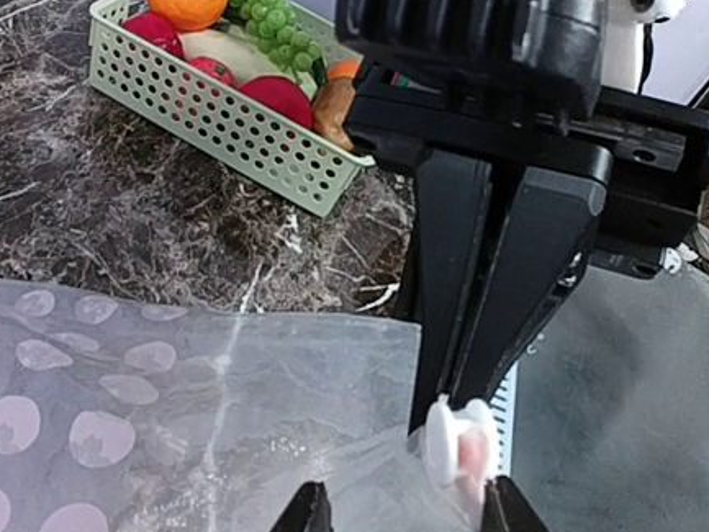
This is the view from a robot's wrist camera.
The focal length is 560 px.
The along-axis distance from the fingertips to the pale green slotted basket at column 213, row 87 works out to 0.381 m.
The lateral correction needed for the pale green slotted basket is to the left.
